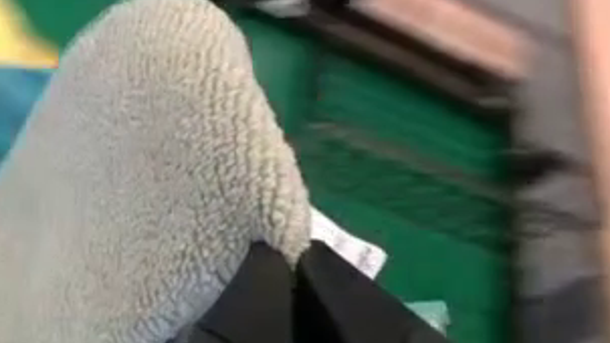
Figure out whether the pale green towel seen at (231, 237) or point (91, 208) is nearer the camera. The pale green towel seen at (231, 237), I think.
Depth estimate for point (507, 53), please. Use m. Close to 0.892 meters.
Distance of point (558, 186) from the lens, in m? 0.792 meters, roughly.
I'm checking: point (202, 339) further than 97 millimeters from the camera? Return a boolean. False
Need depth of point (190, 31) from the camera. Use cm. Approximately 12.8 centimeters.
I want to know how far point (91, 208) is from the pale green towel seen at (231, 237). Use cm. I'd say 3.8 centimeters.
